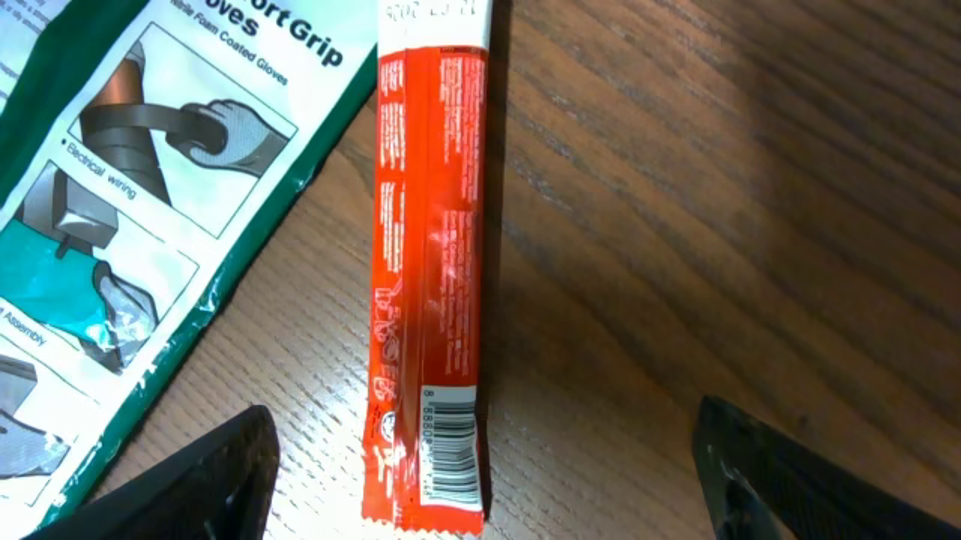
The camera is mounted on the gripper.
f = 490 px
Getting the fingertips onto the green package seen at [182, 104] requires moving 8 cm to the left, 6 cm up and 6 cm forward.
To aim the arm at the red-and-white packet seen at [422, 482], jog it 1 cm to the left and 3 cm down.
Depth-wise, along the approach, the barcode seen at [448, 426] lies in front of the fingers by 2 cm.
